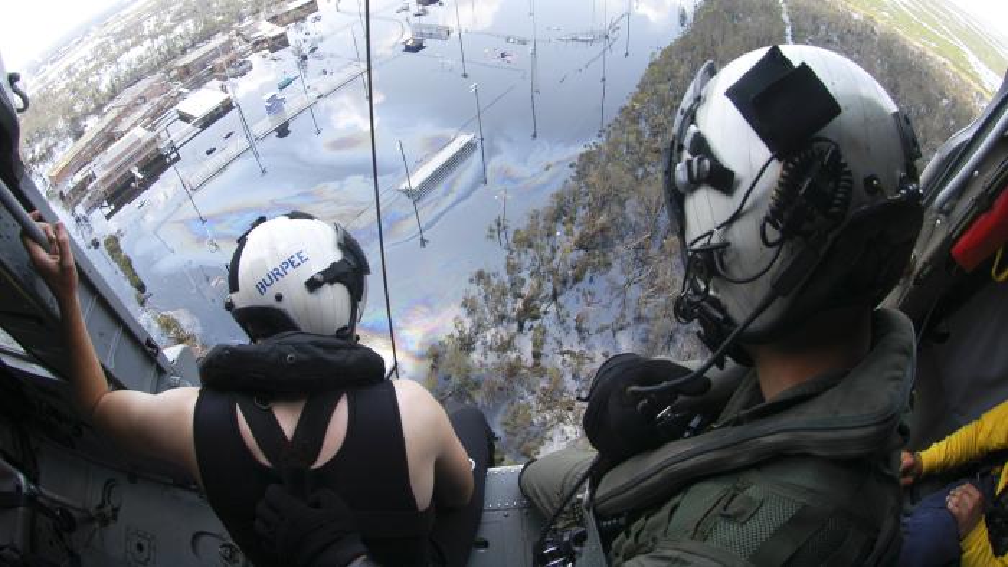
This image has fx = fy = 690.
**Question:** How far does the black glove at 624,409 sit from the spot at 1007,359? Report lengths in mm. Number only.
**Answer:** 774

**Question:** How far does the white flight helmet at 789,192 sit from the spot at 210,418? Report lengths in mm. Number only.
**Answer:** 718

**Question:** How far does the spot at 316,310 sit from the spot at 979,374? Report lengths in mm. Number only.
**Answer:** 1147

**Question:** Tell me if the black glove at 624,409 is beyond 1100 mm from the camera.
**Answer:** No.

